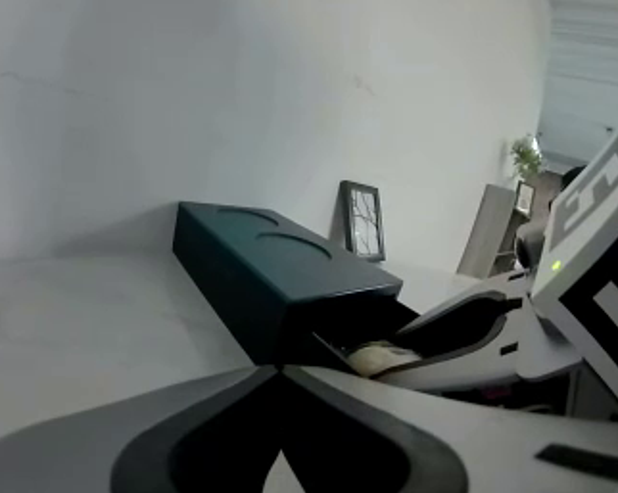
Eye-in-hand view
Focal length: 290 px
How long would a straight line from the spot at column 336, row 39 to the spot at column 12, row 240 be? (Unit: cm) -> 52 cm
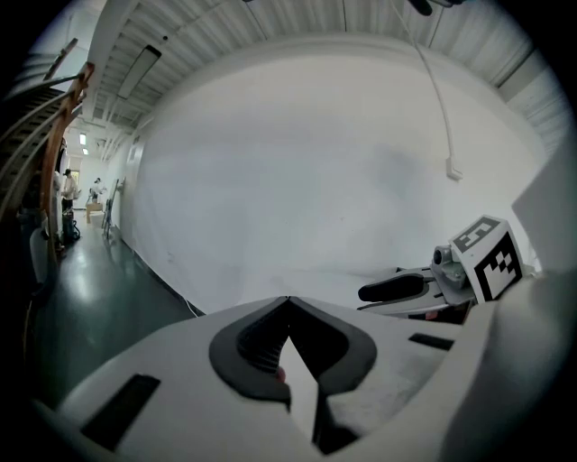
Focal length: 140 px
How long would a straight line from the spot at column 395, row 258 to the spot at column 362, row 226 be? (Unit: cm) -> 20 cm
